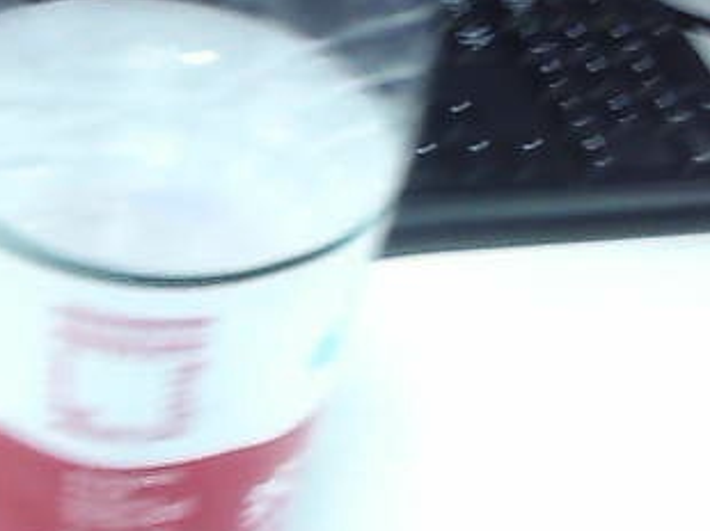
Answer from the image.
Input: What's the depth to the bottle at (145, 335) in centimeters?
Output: 12.7
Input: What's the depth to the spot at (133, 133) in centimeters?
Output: 11.9
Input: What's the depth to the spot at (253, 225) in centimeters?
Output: 12.3
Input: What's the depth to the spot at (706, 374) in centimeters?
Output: 32.0
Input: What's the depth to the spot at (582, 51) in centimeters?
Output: 39.6
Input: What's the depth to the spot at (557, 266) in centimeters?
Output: 34.4
